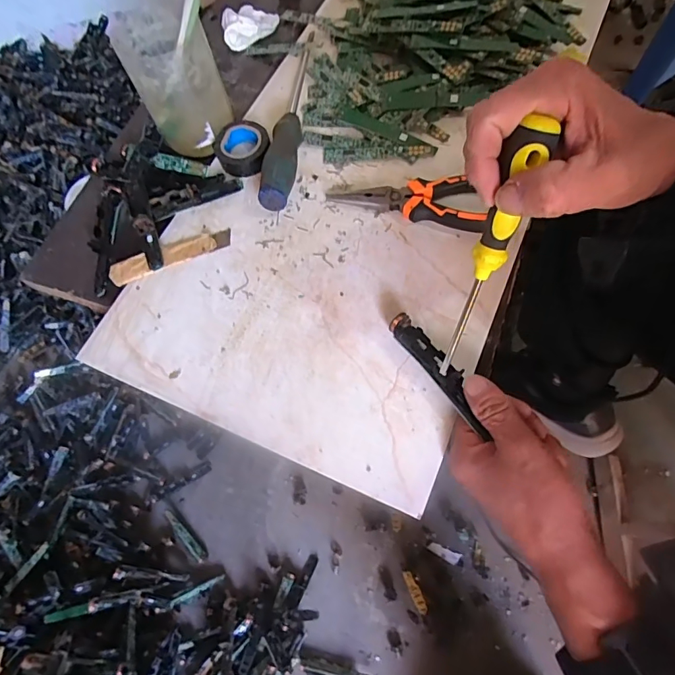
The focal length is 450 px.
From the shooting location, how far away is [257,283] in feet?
1.234

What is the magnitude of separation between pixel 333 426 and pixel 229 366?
95mm

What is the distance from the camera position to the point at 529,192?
0.215 metres

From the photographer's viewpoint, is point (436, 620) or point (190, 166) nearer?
point (190, 166)

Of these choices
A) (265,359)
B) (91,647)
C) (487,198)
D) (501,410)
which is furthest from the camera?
(91,647)

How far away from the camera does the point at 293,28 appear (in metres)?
0.518

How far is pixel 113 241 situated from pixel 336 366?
0.791 feet

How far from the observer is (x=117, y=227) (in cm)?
41.5

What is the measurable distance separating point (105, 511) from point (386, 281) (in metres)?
0.600

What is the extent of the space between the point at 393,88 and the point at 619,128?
26.6cm

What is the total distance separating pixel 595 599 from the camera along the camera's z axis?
220mm

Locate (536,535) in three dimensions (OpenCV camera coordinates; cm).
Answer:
(11.0, 11.0, 24.3)

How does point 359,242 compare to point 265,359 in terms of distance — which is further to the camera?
point 359,242

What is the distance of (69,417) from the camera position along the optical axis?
0.773 meters

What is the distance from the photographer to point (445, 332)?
34.2 cm

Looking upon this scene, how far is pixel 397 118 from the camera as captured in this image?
0.425m

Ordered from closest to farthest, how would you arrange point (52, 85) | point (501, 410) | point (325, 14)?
point (501, 410), point (325, 14), point (52, 85)

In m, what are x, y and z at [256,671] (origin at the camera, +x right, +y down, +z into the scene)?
(-0.112, 0.462, 0.607)

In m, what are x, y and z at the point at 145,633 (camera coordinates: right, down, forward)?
(-0.272, 0.419, 0.624)

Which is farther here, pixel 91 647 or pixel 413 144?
pixel 91 647

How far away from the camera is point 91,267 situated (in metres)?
0.402

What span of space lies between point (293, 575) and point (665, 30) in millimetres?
972

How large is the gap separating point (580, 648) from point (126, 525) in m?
0.660
